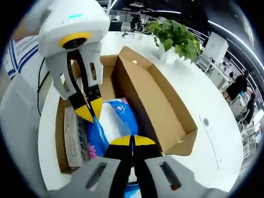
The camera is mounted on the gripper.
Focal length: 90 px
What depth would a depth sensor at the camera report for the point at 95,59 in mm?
106
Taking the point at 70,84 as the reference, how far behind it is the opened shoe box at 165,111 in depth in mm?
103
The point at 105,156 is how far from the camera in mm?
61
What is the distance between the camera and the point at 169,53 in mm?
457
